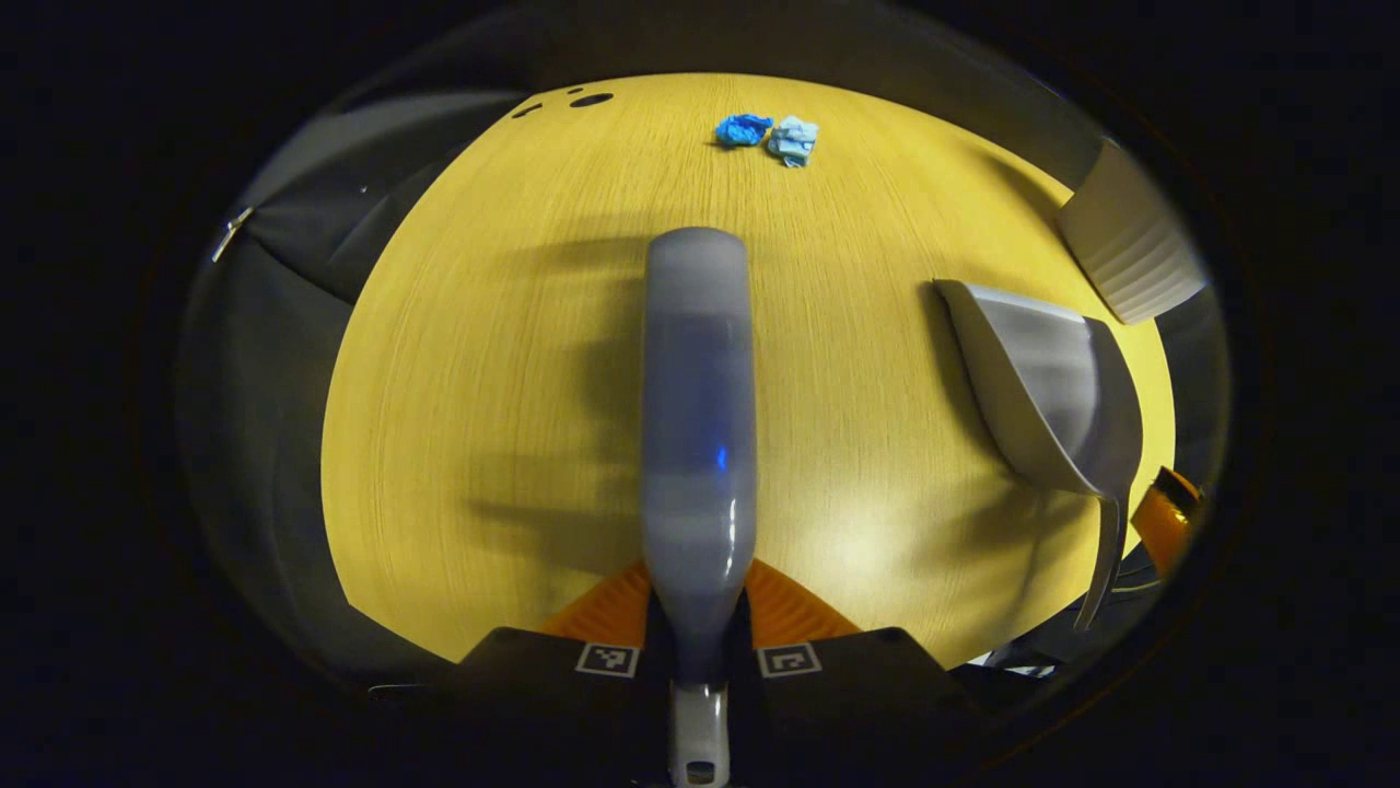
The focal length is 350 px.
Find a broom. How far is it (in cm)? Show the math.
Position in the image: (698, 405)
Edges: (641, 507), (756, 507)
Apparent size = 756 - 641 = 115 px
Actual size ≈ 3.5 cm
Depth = focal length · actual size / apparent size = 350 · 3.5 / 115 = 10.7 cm
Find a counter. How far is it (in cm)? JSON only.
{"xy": [492, 361], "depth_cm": 15.7}
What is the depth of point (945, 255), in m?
0.17
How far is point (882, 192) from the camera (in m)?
0.18
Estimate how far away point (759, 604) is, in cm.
9.5
